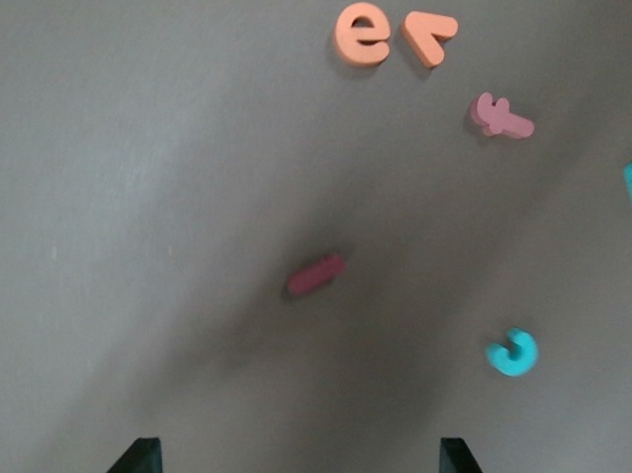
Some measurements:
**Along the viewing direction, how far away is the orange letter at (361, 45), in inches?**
Looks like 8.2 in.

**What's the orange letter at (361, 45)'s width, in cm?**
Approximately 2.6 cm.

